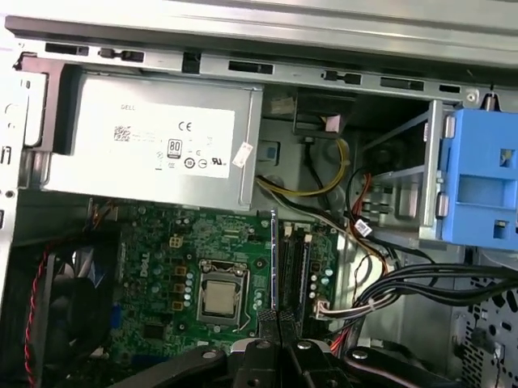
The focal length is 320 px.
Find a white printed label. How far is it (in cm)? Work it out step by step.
Location: (186, 141)
Endpoints: (109, 134), (231, 145)
Size in pixels = sqrt((231 - 109)^2 + (145 - 134)^2) = 122 px
True size ≈ 7.8 cm
Distance from the camera = focal length * true size / size in pixels = 320 * 7.8 / 122 = 20.5 cm
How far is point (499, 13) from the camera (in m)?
0.183
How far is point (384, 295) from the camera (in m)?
0.274
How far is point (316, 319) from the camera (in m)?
0.321
